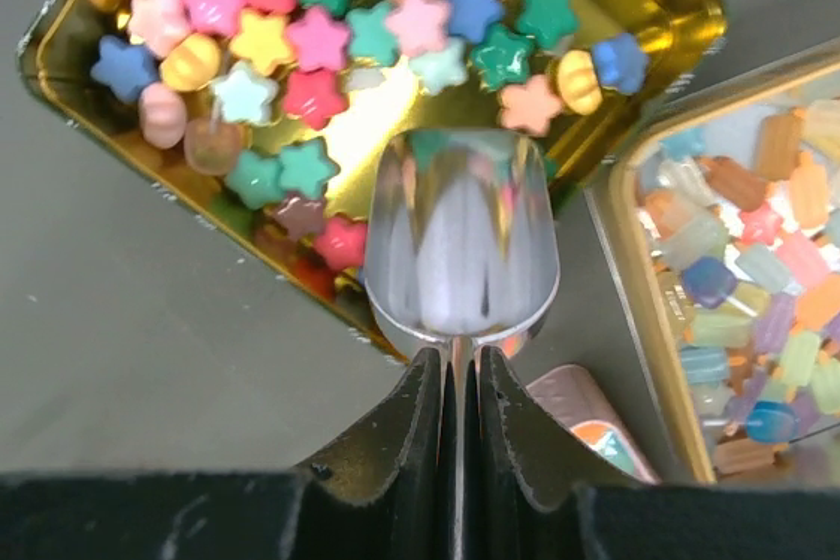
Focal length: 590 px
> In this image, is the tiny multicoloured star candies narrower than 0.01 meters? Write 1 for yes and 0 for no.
0
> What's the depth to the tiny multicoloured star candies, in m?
0.217 meters.
